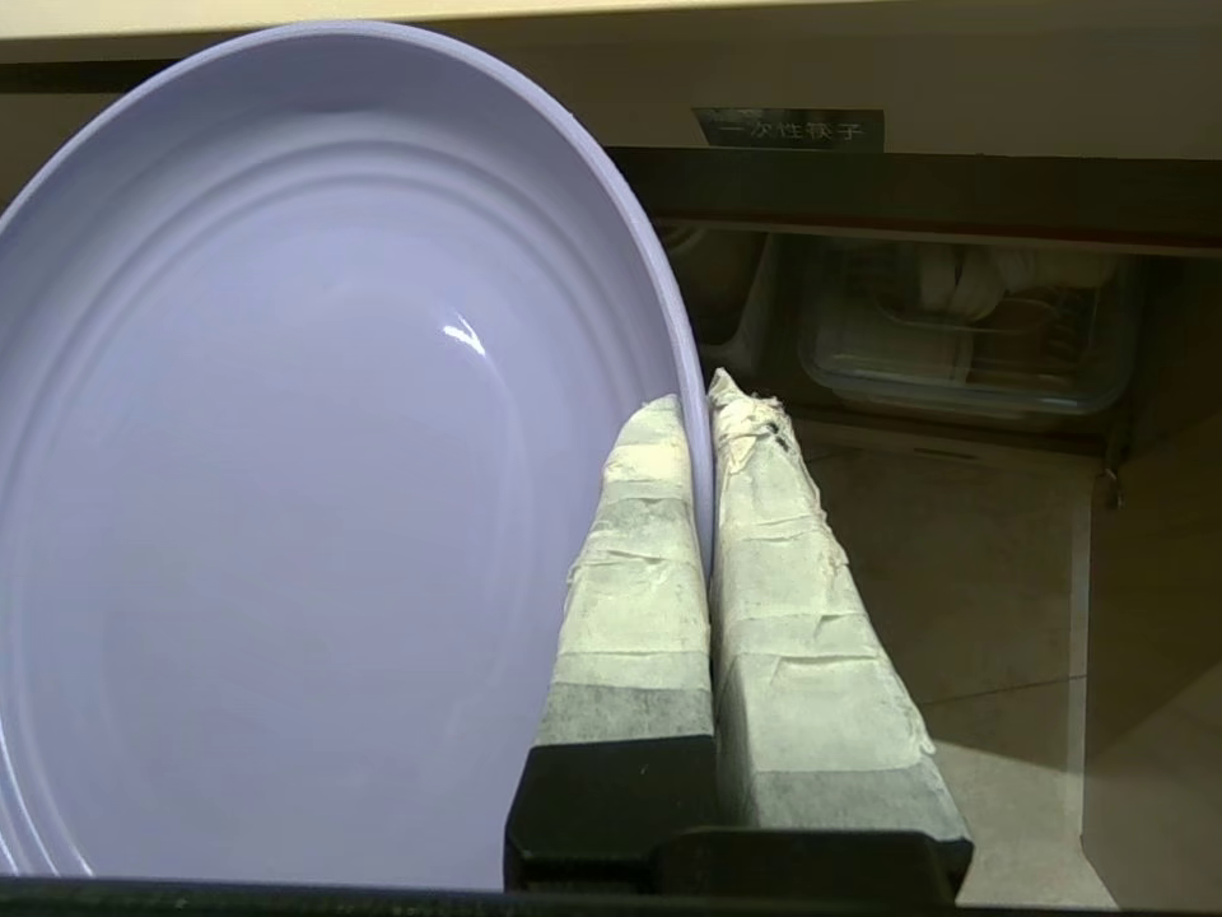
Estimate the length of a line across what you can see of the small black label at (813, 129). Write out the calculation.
Real size ≈ 6.3 cm
Opposite edges: (700, 128), (883, 131)
Size in pixels = √((883 − 700)² + (131 − 128)²) = 183 px
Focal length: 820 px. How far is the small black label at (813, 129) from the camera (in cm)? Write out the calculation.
Depth = focal length × real size ÷ size in pixels = 820 × 6.3 ÷ 183 = 28.2 cm
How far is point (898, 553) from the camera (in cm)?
103.6
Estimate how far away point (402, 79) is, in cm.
15.7
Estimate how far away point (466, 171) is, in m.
0.163
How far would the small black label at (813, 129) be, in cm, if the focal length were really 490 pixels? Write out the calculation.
Depth = focal length × real size ÷ size in pixels = 490 × 6.3 ÷ 183 = 16.9 cm
